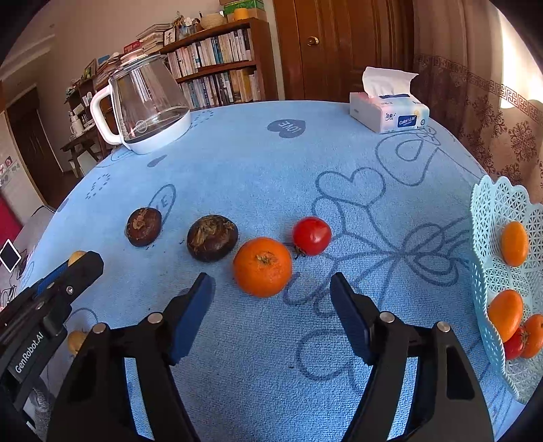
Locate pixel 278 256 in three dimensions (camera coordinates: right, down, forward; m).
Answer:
(0.005, 0.020, 0.125)

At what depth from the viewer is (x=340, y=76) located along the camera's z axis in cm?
96.3

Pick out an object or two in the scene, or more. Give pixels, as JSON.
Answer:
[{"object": "basket", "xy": [489, 272]}]

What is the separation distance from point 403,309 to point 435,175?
0.601 ft

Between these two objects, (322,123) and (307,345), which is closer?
(307,345)

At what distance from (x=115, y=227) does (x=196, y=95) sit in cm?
130.5

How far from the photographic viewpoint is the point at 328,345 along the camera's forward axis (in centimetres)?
10.8

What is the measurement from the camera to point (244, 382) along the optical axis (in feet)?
0.32

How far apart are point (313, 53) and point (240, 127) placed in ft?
3.49

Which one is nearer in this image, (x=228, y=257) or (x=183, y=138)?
(x=228, y=257)

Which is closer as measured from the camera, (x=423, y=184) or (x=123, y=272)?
(x=123, y=272)

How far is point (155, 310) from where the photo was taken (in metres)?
0.14

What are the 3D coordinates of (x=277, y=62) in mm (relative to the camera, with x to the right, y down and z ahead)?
(51, -986, 1004)

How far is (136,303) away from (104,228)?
5.26 inches

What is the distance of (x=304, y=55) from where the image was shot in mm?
931

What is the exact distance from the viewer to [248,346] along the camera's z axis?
11.5 cm

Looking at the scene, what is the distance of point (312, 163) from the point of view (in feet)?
0.75

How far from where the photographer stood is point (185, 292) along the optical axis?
145 millimetres
